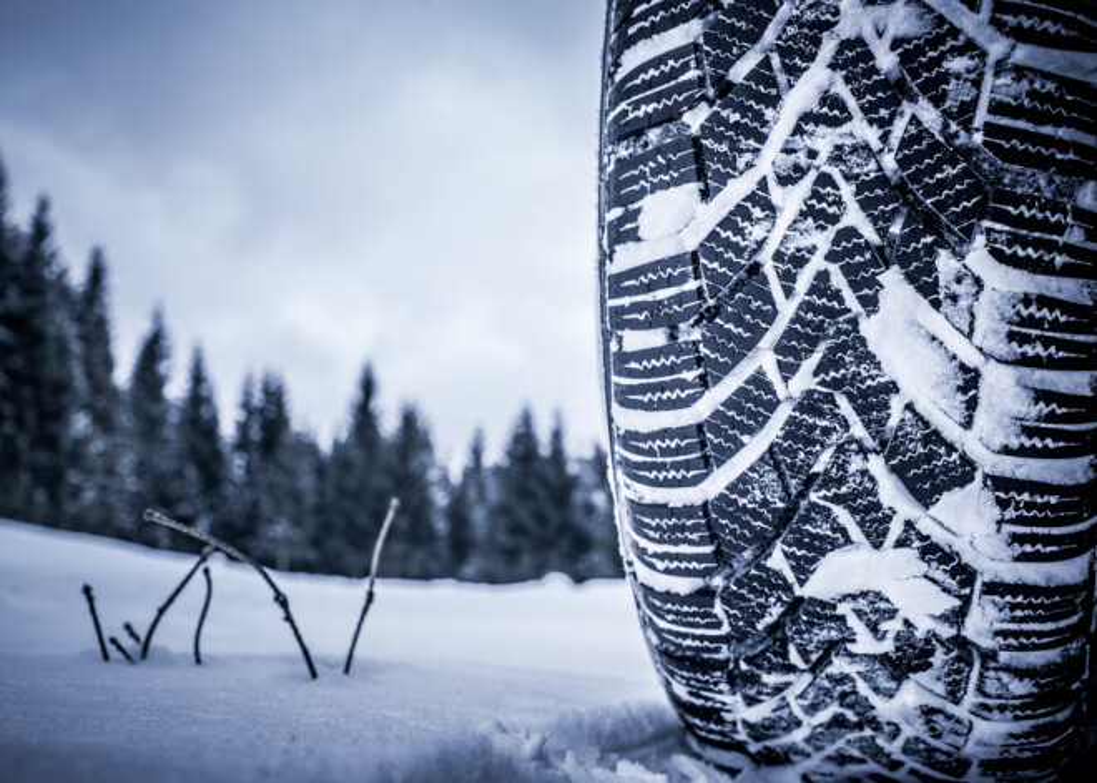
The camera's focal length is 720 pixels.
Input: How do the bare stick @ (x=371, y=581) and the tread block @ (x=738, y=127) compare, which is closer to the camera? Answer in a sentence.
Output: In the comparison between the bare stick @ (x=371, y=581) and the tread block @ (x=738, y=127), the closer to the camera is the tread block.
Input: Depth of the cluster of twigs from the viewer, in cm? Roughly is fine. Answer in a sentence.
Output: Along the camera's viewing axis, the cluster of twigs is 48 centimeters out.
Input: Checking: how far is point (x=688, y=344) from my camera right now, in cm? Roughly is fine. Tell me briefly.
Output: Measured from the camera, point (x=688, y=344) is 34 centimeters away.
Input: Calculate the distance from the cluster of twigs @ (x=206, y=600) to the bare stick @ (x=371, y=581). Answer in cm. Roughly is fine. Answer in a sentence.
Output: A straight line from the cluster of twigs @ (x=206, y=600) to the bare stick @ (x=371, y=581) would be 11 centimeters long.
